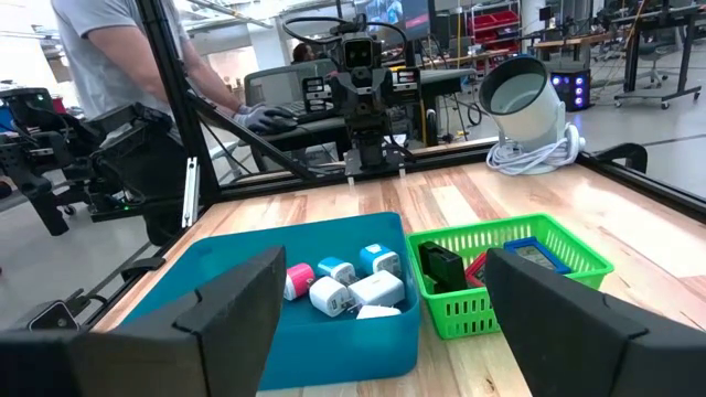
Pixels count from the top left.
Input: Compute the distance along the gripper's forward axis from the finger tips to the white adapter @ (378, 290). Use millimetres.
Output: roughly 208 millimetres
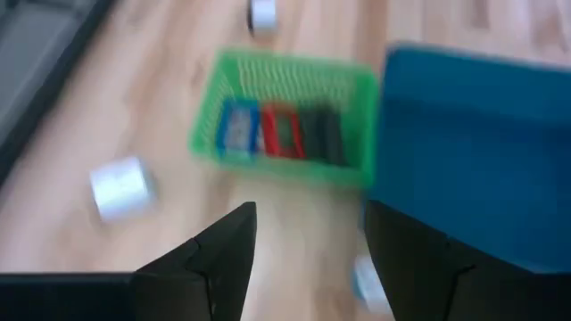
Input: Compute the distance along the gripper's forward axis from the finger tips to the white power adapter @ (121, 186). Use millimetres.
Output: roughly 141 millimetres
